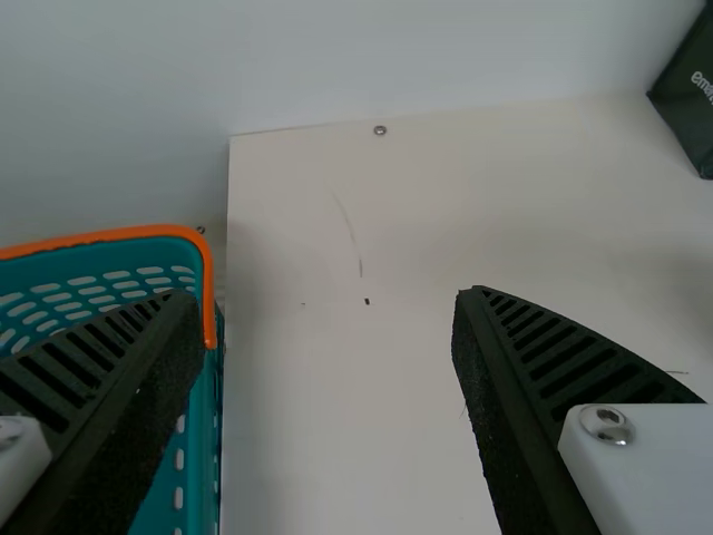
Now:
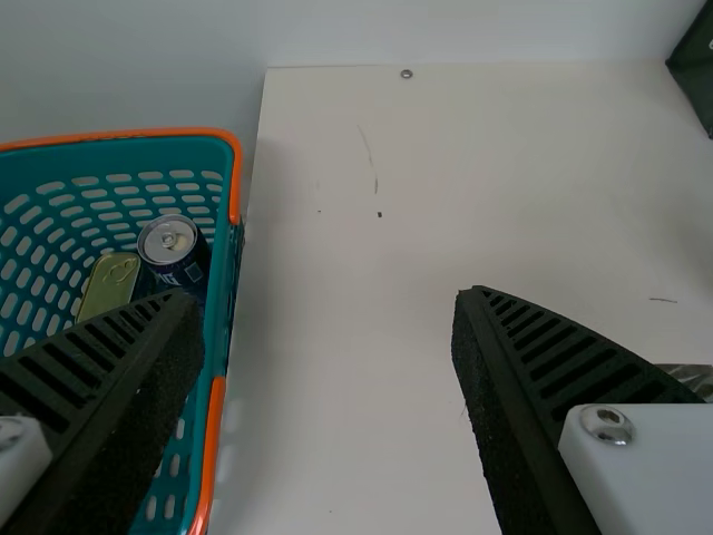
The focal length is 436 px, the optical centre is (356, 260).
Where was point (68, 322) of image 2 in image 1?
hidden
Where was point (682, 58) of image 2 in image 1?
[666, 90]
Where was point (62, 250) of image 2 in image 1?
hidden
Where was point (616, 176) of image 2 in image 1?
[611, 231]
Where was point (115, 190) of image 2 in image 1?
[79, 291]
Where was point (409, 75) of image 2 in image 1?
[383, 131]
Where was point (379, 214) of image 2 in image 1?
[366, 301]
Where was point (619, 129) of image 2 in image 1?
[609, 175]
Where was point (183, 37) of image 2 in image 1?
[136, 115]
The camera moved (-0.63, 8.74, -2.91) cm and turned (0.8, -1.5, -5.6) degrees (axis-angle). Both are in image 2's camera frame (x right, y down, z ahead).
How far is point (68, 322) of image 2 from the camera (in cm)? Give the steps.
In image 1: hidden, so can't triangulate
Estimated depth ≈ 49.0 cm
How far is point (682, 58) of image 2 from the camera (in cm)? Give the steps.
In image 1: (666, 90)
Lens distortion: small
Without the rotation = (666, 90) rotated by (-0.8, 1.5, 5.6) degrees = (697, 126)
Parallax in y = 126 - 58 = 68 px
Pixels from centre = 126 - 260 = -134 px
Depth = (focal length · move down - pixels from centre · move ahead) / parallax = (436 · 8.74 - (-134) · (-2.91)) / 68 = (3810.64 - 389.94) / 68 = 3420.7 / 68 = 50.3 cm
